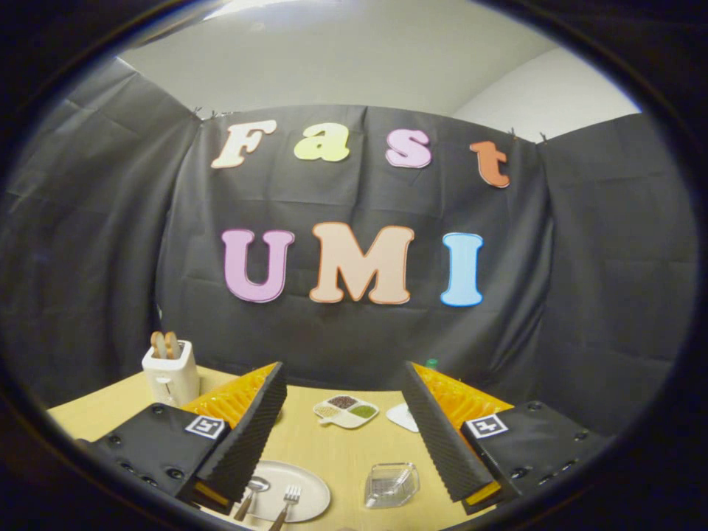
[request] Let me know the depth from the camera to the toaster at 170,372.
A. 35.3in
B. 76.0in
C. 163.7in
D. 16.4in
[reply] D
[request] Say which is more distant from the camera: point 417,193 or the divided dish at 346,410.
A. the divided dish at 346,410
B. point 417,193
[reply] B
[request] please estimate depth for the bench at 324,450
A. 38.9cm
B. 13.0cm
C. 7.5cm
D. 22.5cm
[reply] A
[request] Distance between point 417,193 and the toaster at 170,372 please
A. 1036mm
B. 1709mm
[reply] A
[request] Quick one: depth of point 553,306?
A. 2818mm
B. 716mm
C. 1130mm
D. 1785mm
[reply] B
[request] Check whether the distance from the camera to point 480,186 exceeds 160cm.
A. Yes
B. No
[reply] B
